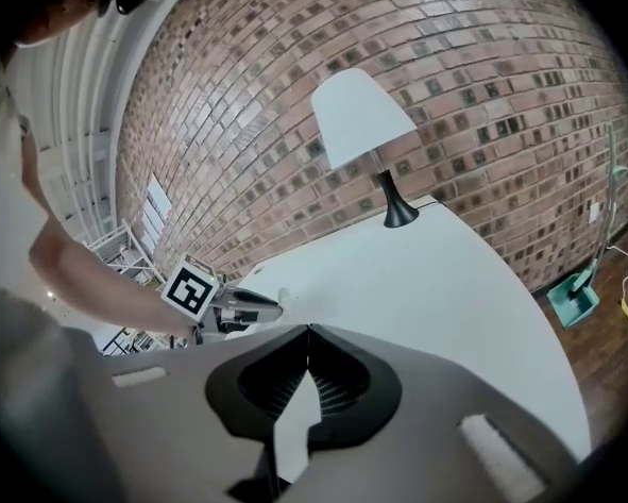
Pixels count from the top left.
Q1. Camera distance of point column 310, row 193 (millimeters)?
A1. 538

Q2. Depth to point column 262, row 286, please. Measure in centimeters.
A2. 51.6

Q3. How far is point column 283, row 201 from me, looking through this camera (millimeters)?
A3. 586

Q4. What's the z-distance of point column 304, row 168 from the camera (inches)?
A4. 19.5

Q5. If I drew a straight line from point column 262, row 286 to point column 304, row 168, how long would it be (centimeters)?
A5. 42.1

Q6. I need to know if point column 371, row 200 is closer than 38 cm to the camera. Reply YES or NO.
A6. NO

